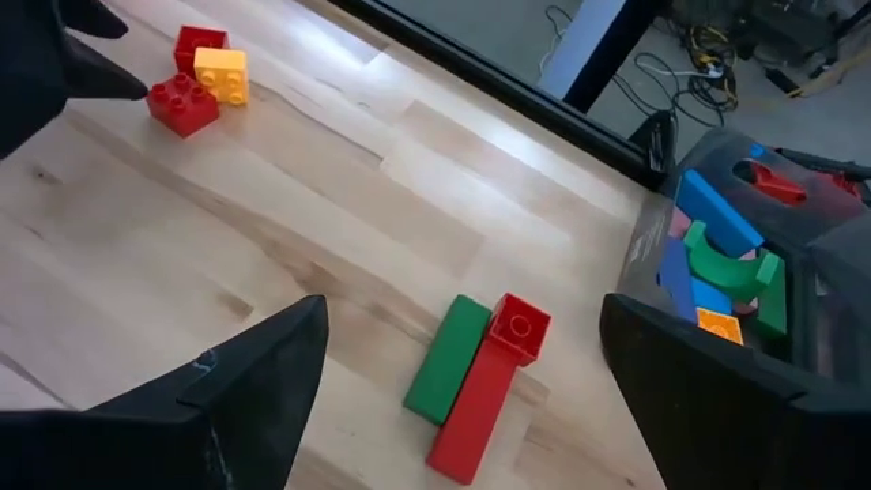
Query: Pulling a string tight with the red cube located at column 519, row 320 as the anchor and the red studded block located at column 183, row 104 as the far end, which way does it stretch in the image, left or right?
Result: left
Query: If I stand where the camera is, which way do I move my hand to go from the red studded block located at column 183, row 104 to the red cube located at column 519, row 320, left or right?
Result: right
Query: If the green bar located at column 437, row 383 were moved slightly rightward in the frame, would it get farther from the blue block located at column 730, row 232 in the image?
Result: no
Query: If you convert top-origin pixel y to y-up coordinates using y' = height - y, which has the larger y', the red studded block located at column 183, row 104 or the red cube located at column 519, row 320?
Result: the red studded block
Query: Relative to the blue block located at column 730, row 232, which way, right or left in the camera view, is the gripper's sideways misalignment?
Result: left
